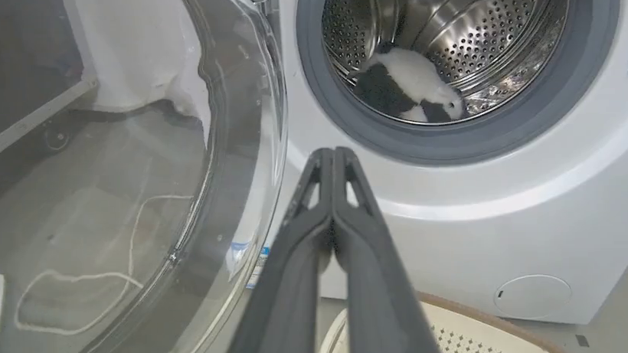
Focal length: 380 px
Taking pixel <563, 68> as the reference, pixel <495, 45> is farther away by 243 millimeters.
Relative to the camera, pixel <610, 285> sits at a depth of 541 millimeters.
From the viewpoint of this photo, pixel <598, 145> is 425 millimeters away.
